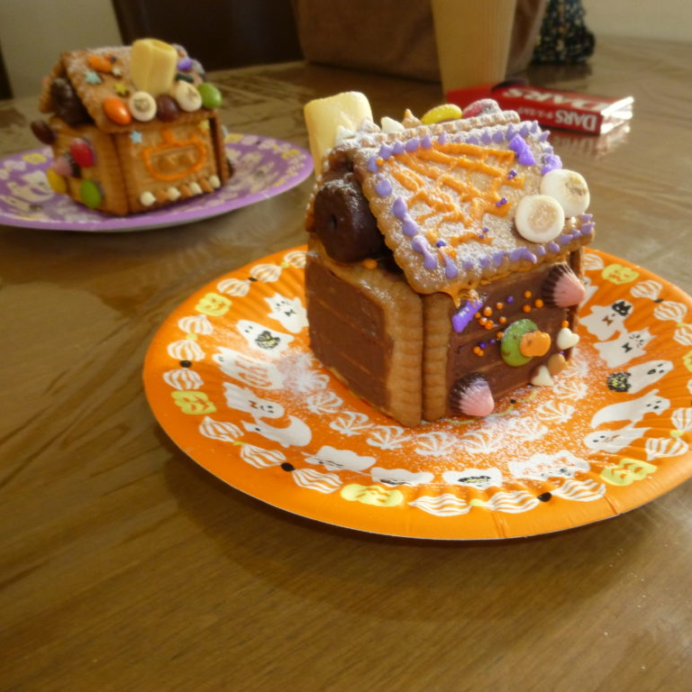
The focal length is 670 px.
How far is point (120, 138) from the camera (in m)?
0.32
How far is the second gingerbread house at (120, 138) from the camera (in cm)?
35.6
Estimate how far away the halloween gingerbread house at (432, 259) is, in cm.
20.5
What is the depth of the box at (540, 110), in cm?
55.3
